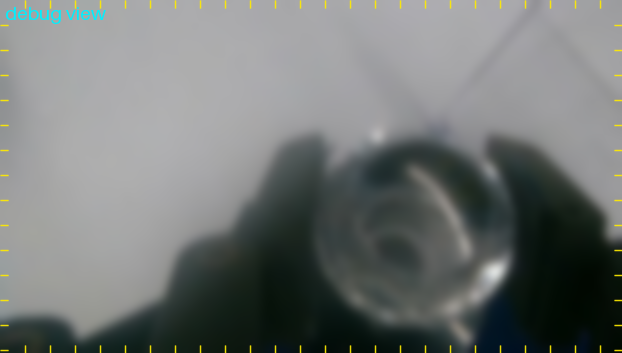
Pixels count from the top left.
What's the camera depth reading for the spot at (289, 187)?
Somewhere near 8.7cm.
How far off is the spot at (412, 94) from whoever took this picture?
Around 17.9cm.
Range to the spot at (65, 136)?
The camera is 17.6cm from the spot at (65, 136).
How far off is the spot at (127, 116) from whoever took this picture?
The camera is 17.8cm from the spot at (127, 116).
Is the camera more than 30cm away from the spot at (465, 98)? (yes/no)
no
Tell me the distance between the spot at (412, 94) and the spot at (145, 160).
Roughly 9.8cm in a straight line.
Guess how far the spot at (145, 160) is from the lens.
17.1cm or so.
